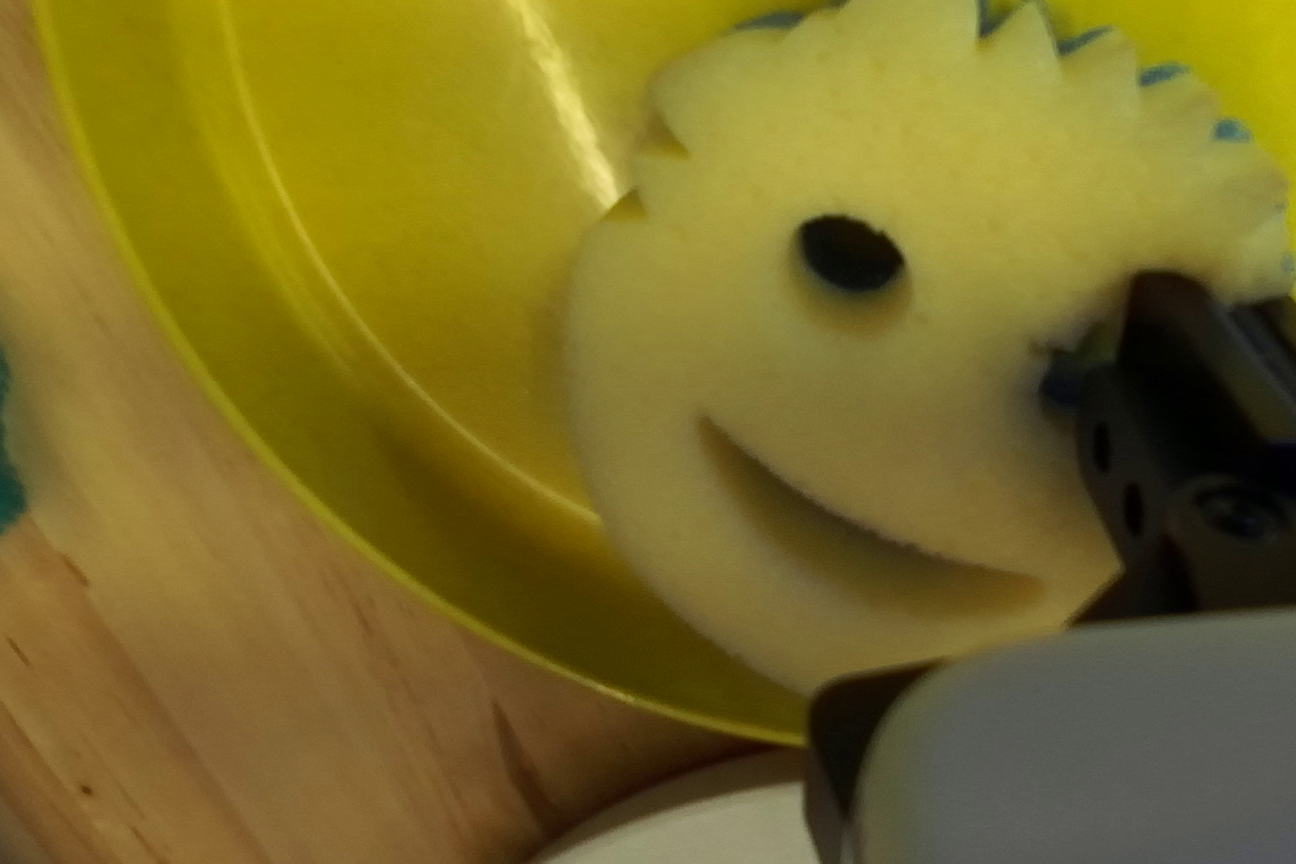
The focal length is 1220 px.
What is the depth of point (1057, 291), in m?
0.15
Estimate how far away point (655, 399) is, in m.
0.18
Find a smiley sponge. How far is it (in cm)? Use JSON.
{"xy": [925, 171], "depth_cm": 15.4}
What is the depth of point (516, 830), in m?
0.26
